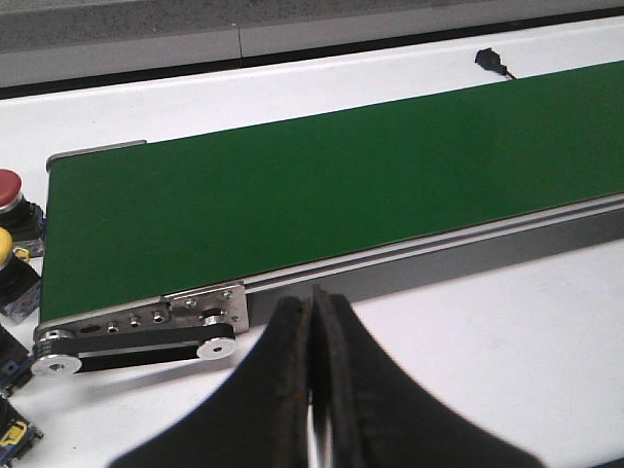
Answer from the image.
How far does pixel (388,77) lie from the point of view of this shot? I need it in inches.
approx. 23.0 in
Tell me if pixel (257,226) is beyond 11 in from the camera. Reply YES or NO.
YES
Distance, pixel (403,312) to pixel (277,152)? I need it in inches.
approx. 6.4 in
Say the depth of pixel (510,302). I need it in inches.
approx. 16.1 in
